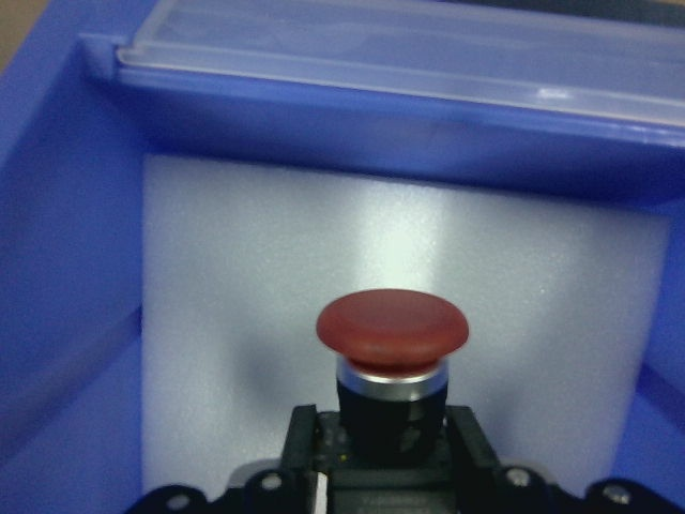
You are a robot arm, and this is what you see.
Prompt: lateral/vertical alignment correction for the red button @ (391, 331)
(a) 0.0 cm to the right, 4.2 cm down
(b) 0.0 cm to the right, 4.2 cm up
Response: (b) 0.0 cm to the right, 4.2 cm up

Prompt: Relative to the gripper, where exactly is the blue plastic bin @ (84, 109): left/right, above/below, ahead/behind?
(a) 7.6 cm to the right, 9.8 cm down, 3.0 cm back
(b) 7.6 cm to the right, 9.8 cm up, 3.0 cm back
(c) 7.6 cm to the left, 9.8 cm down, 3.0 cm back
(d) 7.6 cm to the left, 9.8 cm up, 3.0 cm back
Response: (d) 7.6 cm to the left, 9.8 cm up, 3.0 cm back

